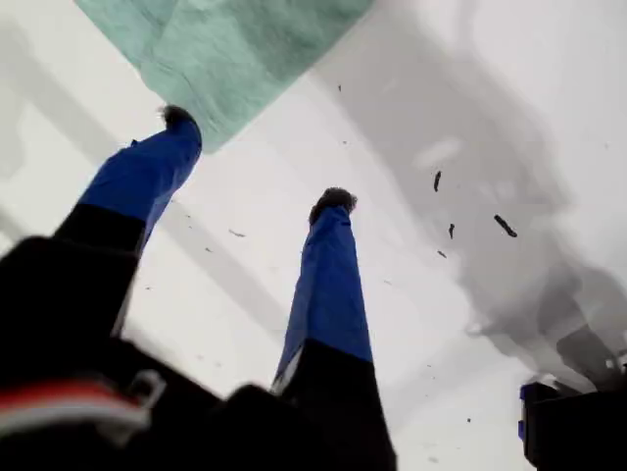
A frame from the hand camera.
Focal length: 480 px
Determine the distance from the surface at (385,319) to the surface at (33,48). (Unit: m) It comes to 0.262 m.
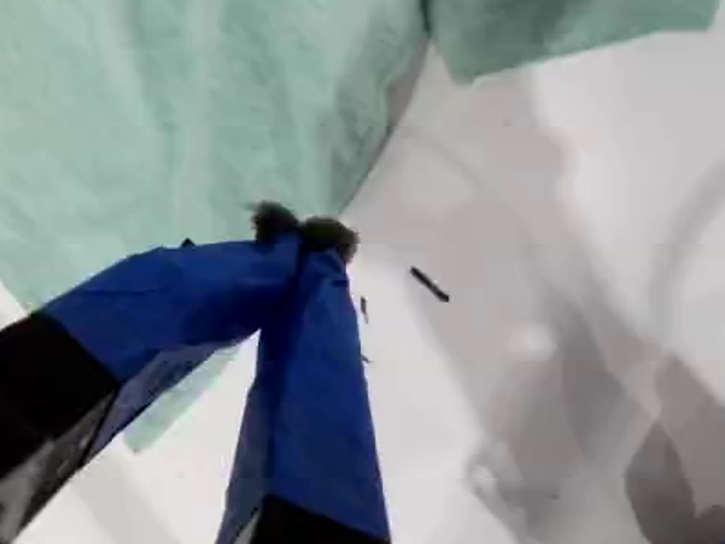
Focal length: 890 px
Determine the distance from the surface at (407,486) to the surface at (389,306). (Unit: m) It comes to 0.067 m.
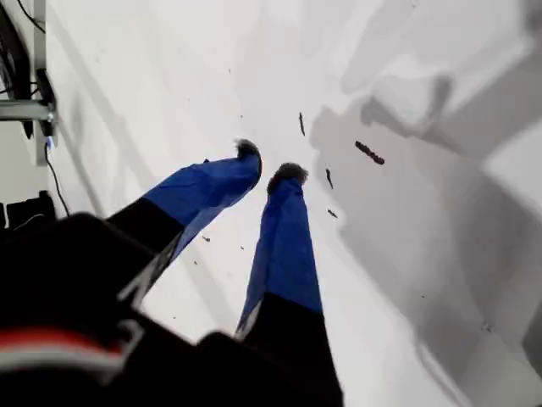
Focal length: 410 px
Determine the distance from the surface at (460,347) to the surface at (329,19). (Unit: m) It comes to 0.149 m.
